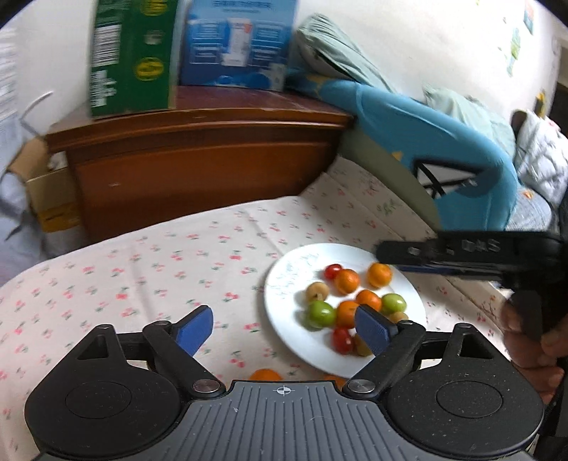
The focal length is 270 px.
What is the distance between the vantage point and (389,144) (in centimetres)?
36.7

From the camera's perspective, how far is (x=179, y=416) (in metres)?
0.047

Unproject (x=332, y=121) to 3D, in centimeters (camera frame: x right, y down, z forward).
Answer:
(8.0, -20.4, 40.3)

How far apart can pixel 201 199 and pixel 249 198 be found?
8.4cm

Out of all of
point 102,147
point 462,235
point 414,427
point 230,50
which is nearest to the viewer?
point 414,427

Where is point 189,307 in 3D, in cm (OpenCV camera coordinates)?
(-10.3, 6.8, 26.8)

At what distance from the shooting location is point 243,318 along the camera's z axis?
272mm

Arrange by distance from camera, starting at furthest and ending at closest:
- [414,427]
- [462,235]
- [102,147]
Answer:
[102,147] → [462,235] → [414,427]

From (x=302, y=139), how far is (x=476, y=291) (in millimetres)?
361

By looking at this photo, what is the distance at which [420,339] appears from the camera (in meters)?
0.083

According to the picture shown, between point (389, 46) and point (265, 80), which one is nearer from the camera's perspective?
point (265, 80)

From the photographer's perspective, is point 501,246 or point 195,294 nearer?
point 501,246

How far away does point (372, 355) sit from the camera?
0.823ft

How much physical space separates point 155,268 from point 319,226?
10.12 inches

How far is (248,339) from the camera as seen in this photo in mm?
254

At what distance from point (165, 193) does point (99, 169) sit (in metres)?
0.112

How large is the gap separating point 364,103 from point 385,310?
1.098 ft

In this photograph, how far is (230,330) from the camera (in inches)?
10.15

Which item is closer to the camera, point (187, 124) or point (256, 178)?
point (187, 124)

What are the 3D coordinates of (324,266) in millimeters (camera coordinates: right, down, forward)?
(53, 29, 349)

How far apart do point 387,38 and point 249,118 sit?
809 millimetres

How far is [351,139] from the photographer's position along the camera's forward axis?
17.38 inches

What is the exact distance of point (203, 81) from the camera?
0.492m
